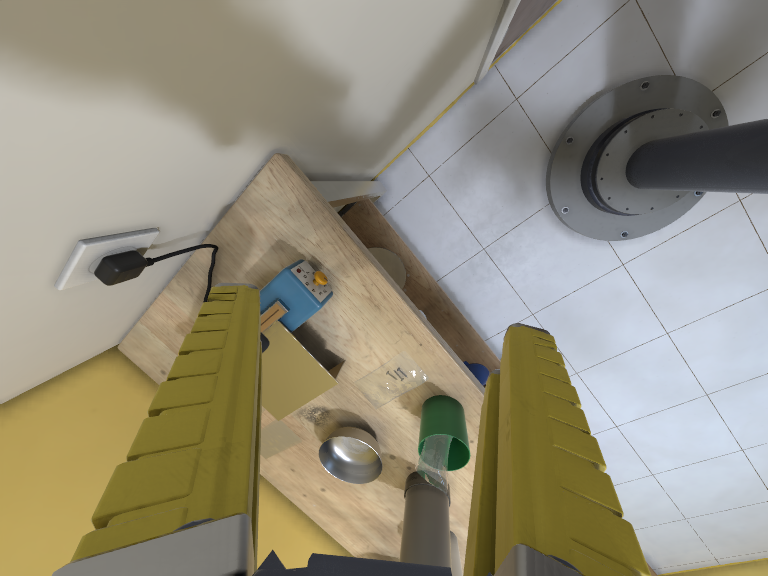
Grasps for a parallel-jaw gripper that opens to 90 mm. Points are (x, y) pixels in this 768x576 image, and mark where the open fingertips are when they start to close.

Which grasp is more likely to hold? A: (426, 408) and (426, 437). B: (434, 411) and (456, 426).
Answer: A

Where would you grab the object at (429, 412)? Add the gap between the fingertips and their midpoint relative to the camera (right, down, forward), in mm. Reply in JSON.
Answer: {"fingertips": [[414, 424], [469, 423]], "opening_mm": 89, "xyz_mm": [96, 226, 452]}

